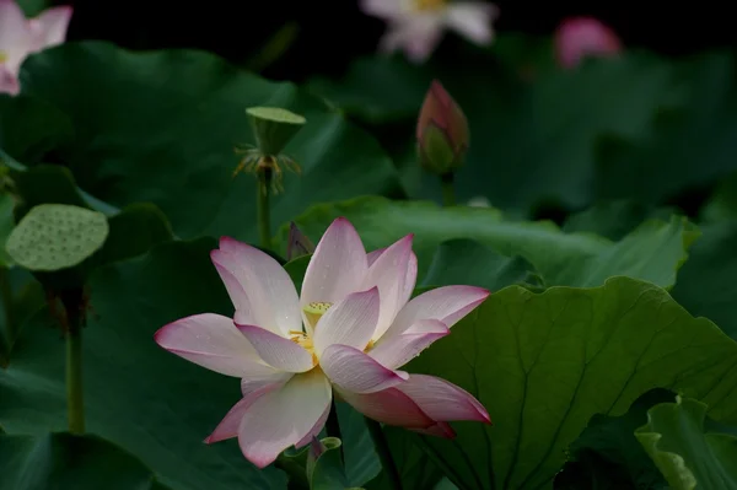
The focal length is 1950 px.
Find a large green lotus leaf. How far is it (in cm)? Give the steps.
Pixel: (510, 241)
Endpoints: (285, 226), (683, 259)
Size in the image = √((683 − 285)² + (259 − 226)²) = 399 px
True size ≈ 34.3 cm
Depth = focal length × true size ÷ size in the image = 1950 × 34.3 ÷ 399 = 167.6 cm
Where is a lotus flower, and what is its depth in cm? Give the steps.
Pixel: (324, 342)
Endpoints: (160, 344), (487, 295)
Size in the image = √((487 − 160)² + (344 − 295)²) = 331 px
True size ≈ 21.7 cm
Depth = focal length × true size ÷ size in the image = 1950 × 21.7 ÷ 331 = 127.8 cm
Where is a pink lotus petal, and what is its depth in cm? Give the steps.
Pixel: (213, 345)
Endpoints: (162, 327), (274, 370)
Size in the image = √((274 − 162)² + (370 − 327)²) = 120 px
True size ≈ 7.9 cm
Depth = focal length × true size ÷ size in the image = 1950 × 7.9 ÷ 120 = 128.4 cm
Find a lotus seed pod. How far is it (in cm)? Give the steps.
Pixel: (57, 237)
Endpoints: (6, 249), (107, 225)
Size in the image = √((107 − 6)² + (249 − 225)²) = 104 px
True size ≈ 6.9 cm
Depth = focal length × true size ÷ size in the image = 1950 × 6.9 ÷ 104 = 129.4 cm
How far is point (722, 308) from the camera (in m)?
1.683
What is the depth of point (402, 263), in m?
1.323
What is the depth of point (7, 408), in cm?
142.5
